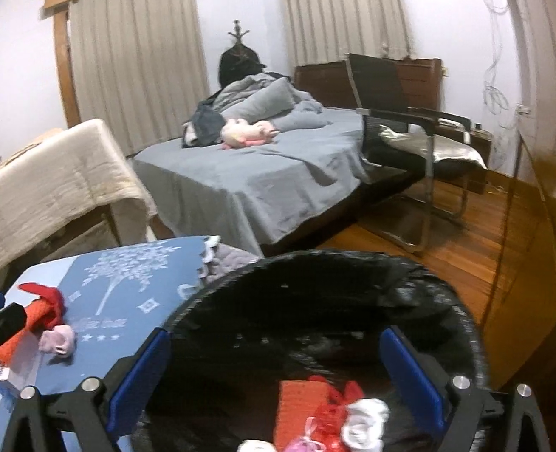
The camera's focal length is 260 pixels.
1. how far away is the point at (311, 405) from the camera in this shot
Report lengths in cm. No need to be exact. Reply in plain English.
I'd say 28 cm.
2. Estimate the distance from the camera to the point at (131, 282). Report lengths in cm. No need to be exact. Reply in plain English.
Approximately 37 cm.
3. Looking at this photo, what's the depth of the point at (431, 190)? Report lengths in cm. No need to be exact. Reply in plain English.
Depth: 93 cm.
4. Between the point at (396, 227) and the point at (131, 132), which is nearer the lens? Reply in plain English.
Going with the point at (396, 227).
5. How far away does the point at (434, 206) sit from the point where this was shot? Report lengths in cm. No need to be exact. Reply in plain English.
It's about 149 cm away.
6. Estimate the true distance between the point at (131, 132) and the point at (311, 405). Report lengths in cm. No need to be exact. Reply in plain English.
It's about 281 cm.
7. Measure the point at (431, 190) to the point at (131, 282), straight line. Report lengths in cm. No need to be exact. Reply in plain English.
Close to 106 cm.
